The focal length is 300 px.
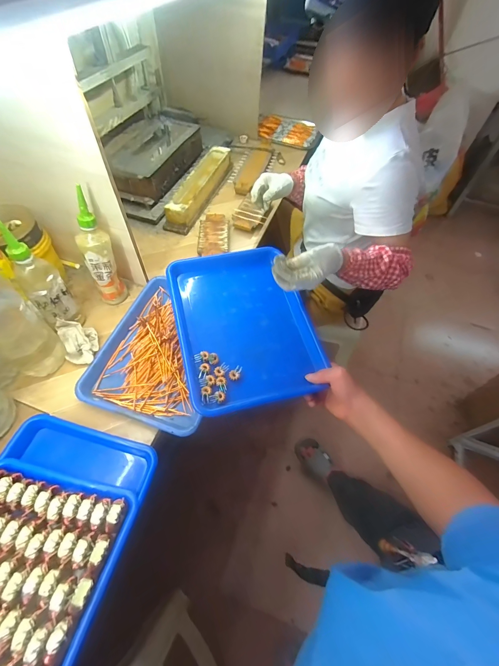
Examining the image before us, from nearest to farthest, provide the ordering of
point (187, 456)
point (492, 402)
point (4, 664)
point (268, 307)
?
point (4, 664) → point (268, 307) → point (187, 456) → point (492, 402)

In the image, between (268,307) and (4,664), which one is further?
(268,307)

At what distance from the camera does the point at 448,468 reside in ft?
1.36

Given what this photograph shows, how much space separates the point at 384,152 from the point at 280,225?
512 mm

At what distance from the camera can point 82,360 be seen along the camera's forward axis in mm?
612

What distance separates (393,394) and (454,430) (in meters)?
0.34

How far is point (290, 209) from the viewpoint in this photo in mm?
1055

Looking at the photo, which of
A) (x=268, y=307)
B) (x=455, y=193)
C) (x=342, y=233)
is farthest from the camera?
(x=455, y=193)

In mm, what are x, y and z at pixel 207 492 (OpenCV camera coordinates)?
(-158, 601, 1116)

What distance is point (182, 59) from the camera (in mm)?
1119

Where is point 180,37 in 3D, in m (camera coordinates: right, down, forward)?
(-0.250, -1.066, 1.066)

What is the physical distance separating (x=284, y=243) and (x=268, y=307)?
1.818 feet

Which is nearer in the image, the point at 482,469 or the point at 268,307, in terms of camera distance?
the point at 268,307

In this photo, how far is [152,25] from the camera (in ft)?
3.35

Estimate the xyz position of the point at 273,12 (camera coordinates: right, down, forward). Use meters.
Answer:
(0.162, -2.154, 1.984)

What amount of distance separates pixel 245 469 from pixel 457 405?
1.06 m

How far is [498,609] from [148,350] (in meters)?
0.58

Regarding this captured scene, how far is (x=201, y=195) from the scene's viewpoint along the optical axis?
0.91m

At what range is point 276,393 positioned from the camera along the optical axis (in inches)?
19.88

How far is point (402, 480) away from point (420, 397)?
1129mm

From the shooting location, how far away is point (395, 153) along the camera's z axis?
0.56m

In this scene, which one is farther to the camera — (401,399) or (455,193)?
(455,193)

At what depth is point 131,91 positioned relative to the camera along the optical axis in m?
0.94
